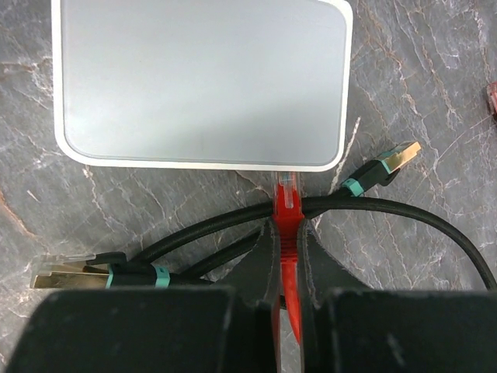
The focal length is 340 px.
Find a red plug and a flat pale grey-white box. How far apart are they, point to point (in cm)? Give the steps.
Red plug: pixel (286, 200), depth ≈ 13.9 cm
Flat pale grey-white box: pixel (199, 78), depth ≈ 12.0 cm
Difference in the image plane ≈ 5.4 cm
Depth difference = 13.9 − 12.0 = 1.9 cm
Total distance = √(difference in the image plane² + depth difference²) = √(5.4² + 1.9²) = 5.7 cm
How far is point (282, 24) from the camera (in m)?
0.12
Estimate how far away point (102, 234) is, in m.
0.13
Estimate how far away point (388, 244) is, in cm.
18.9
